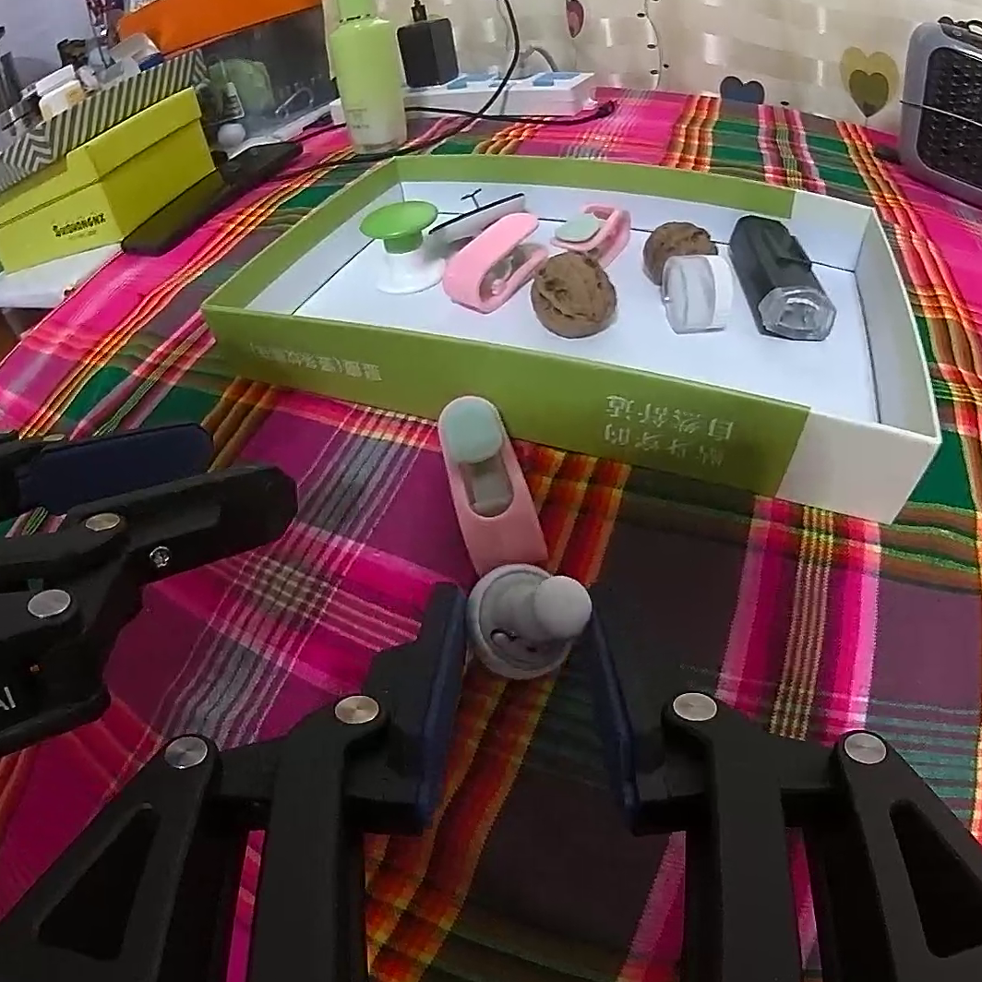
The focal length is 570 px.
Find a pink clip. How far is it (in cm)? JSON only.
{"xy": [493, 265], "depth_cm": 20.3}
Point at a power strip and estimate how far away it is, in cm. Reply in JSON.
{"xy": [549, 94], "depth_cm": 39.3}
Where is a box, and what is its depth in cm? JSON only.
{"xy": [832, 424], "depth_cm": 12.0}
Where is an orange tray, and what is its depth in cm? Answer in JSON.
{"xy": [246, 3], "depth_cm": 39.9}
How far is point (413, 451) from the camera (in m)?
0.174
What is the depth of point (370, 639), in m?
0.134
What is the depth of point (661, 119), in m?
0.387
